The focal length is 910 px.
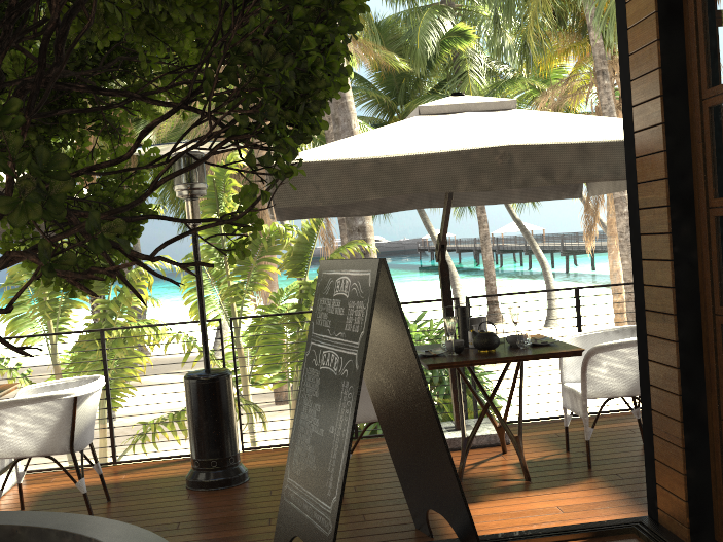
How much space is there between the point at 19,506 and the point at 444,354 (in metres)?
2.80

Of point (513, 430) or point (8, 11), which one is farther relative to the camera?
point (513, 430)

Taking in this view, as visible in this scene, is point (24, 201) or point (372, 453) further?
point (372, 453)

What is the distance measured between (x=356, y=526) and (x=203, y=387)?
1492 mm

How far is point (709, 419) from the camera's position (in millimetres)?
3924

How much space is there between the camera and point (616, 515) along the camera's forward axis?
450 cm

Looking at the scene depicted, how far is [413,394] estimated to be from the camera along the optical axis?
3918 millimetres

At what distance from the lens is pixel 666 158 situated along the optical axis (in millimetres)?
3891

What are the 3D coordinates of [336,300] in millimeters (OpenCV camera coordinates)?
(-110, 134, 4078)

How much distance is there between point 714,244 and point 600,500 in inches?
65.8

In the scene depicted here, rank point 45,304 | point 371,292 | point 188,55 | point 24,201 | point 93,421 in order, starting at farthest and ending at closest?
1. point 45,304
2. point 93,421
3. point 371,292
4. point 188,55
5. point 24,201

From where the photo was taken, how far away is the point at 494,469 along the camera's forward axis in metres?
5.58

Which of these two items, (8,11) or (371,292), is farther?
(371,292)

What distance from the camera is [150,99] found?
1.40 m

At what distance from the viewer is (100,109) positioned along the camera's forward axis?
183 cm

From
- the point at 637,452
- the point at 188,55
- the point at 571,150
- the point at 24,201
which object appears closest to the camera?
the point at 24,201

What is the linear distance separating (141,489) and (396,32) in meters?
30.5

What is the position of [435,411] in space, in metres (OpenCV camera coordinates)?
(0.31, 0.59, 3.78)

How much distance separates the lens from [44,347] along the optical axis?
44.7m

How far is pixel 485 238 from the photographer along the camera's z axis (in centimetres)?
3493

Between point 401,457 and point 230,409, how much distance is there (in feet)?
5.62

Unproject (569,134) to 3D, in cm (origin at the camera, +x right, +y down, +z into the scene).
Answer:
(106, -70, 465)

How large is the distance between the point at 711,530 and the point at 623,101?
1.99m
